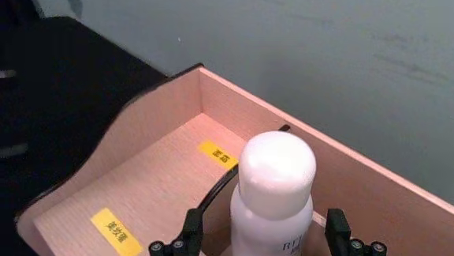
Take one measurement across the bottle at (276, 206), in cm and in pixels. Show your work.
Physical size ≈ 4.1 cm
Edge pixels: (231, 203), (312, 209)
Size in the image = √((312 - 231)² + (209 - 203)²) = 81 px
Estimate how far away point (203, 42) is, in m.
0.424
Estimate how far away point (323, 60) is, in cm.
31.0
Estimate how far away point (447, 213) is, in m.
0.186
